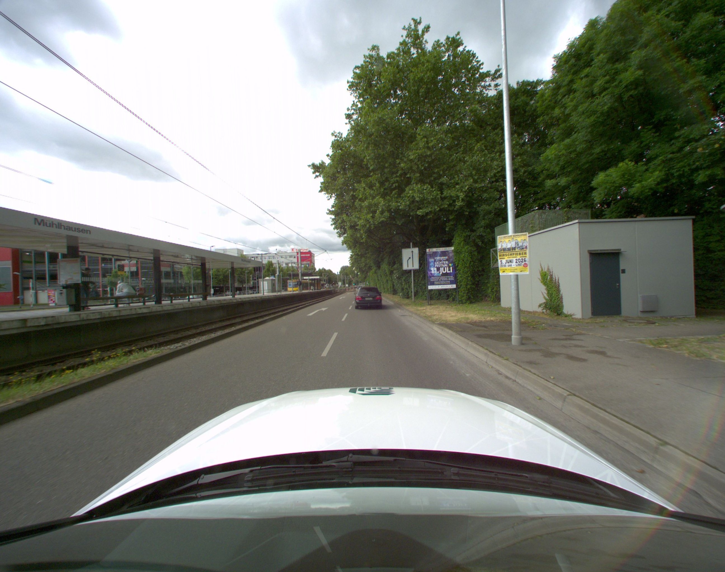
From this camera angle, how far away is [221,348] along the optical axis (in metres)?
6.86

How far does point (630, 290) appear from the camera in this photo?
375 inches

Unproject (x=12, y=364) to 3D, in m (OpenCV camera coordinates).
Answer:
(-8.71, 1.93, 6.65)

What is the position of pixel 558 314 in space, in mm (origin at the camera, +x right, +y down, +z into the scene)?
(7305, 1140, 10376)

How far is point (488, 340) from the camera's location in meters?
6.12

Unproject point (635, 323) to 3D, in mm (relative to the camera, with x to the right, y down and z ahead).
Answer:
(7996, 1138, 8085)

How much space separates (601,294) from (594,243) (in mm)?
1781

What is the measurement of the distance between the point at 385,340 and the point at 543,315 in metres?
7.01

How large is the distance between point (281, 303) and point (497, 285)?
65.6 feet

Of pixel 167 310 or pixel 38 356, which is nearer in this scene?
pixel 38 356

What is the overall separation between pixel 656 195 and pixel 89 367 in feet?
64.9

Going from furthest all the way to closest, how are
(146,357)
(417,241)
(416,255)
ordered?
1. (417,241)
2. (416,255)
3. (146,357)

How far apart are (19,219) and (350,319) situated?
10222 mm

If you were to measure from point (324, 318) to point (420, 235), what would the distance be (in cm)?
1379

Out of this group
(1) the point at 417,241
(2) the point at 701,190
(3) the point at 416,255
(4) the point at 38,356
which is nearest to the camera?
(4) the point at 38,356

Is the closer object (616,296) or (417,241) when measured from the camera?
(616,296)

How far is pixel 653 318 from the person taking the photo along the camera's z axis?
8953 mm

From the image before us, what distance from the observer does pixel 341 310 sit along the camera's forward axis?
661 inches

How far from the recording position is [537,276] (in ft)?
38.3

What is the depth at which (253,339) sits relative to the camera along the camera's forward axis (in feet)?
26.2

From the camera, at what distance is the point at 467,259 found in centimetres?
1726

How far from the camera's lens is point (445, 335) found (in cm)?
784

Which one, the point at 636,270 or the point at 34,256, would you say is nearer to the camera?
the point at 636,270
